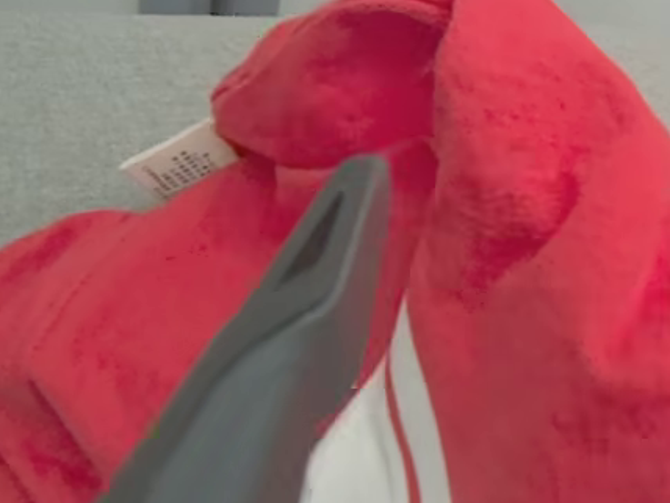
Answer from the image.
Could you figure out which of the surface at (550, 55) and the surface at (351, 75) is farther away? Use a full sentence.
In this photo, of the surface at (550, 55) and the surface at (351, 75), the more distant one is the surface at (351, 75).
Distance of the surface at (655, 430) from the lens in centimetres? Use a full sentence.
Along the camera's viewing axis, the surface at (655, 430) is 12.8 centimeters out.
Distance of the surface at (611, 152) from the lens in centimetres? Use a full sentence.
The scene depth at the surface at (611, 152) is 15.0 centimeters.
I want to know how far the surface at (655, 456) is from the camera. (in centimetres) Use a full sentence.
The surface at (655, 456) appears at a camera distance of 12.8 centimeters.
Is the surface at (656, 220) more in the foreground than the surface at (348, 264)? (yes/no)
No
